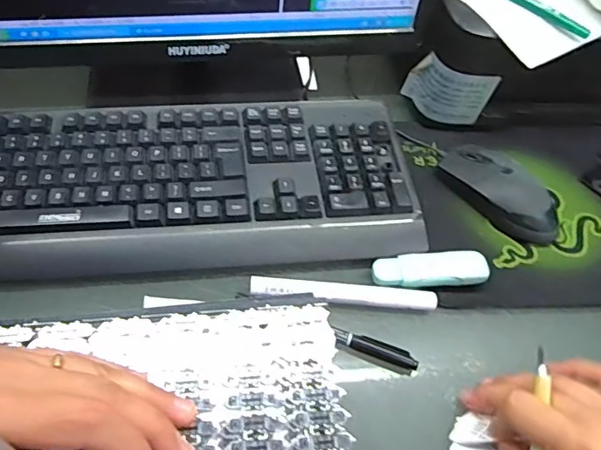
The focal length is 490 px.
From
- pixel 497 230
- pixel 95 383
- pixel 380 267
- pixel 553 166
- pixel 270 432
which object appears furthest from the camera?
pixel 553 166

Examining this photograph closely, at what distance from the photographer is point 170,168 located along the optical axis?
0.409 meters

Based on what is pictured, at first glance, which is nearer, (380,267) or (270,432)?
(270,432)

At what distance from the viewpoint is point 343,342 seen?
37.6cm

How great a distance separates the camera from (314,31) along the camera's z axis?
468mm

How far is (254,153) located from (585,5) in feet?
1.030

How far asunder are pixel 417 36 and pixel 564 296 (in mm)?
263

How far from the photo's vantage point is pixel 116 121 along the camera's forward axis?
1.388 feet

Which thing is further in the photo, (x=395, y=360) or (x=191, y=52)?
(x=191, y=52)

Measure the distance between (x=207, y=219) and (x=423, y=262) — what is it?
179 mm

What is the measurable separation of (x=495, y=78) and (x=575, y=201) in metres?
0.136

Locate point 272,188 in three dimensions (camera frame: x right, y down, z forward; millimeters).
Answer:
(-26, -32, 420)

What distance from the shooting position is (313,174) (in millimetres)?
434

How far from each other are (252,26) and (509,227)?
293 millimetres

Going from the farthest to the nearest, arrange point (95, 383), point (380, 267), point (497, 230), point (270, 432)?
point (497, 230) → point (380, 267) → point (270, 432) → point (95, 383)

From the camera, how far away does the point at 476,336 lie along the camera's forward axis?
407mm

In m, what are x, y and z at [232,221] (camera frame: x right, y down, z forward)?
(-0.057, -0.003, 0.404)

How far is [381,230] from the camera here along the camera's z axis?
42.9 centimetres

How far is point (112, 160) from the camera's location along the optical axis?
0.404 meters

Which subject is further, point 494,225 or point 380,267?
point 494,225

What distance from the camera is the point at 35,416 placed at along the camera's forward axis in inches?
7.17

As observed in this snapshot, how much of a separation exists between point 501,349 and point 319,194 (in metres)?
0.180

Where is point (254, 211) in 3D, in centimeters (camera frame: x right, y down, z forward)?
(-4.0, -1.2, 40.9)
